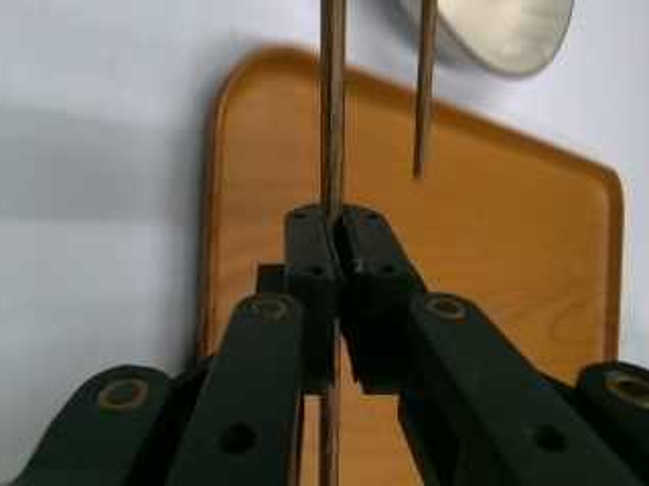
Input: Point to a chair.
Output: I can't answer that: there isn't a chair in the photo.
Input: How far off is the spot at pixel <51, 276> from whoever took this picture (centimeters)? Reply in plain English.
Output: 10.9 cm or so.
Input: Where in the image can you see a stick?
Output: <333, 122>
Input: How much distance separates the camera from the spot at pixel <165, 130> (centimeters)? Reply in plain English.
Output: 13.3 cm from the camera.
